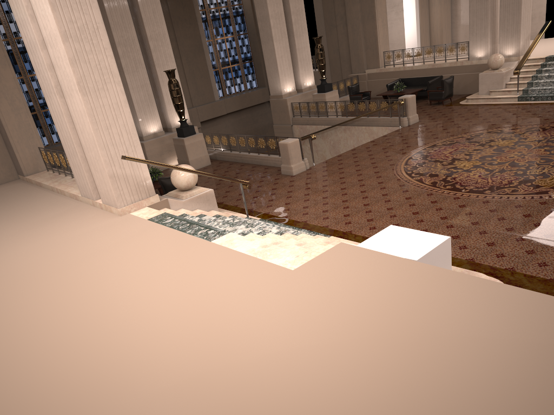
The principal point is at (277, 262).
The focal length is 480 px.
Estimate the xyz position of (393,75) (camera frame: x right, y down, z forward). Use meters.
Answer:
(4.65, -7.48, 19.12)

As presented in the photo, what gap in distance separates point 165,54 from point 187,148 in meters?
3.15

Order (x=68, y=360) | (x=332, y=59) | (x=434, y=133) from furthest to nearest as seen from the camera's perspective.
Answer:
(x=332, y=59)
(x=434, y=133)
(x=68, y=360)

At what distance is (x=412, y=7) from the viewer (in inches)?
848

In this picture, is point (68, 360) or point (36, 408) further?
point (68, 360)

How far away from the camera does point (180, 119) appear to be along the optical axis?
13.8 m

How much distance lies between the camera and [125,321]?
4661 millimetres

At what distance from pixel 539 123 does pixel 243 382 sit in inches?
460

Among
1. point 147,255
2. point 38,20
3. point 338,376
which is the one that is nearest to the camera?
point 338,376

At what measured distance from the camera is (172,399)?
11.4 feet

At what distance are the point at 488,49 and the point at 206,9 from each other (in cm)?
1333

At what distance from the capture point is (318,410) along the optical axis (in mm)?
3124

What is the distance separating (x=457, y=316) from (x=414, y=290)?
1.75 ft

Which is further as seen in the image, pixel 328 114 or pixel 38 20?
pixel 328 114

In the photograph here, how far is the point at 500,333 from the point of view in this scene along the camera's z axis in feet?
11.5

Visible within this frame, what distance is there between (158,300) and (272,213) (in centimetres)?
495

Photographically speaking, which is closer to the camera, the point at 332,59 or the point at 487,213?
the point at 487,213

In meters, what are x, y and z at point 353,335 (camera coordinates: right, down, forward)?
(0.61, 0.59, 3.78)

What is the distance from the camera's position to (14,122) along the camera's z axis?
11569mm

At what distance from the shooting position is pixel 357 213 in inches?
344

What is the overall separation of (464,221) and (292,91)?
12025 millimetres

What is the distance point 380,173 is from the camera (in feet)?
34.8

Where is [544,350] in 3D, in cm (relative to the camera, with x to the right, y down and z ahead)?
(182, 60, 325)
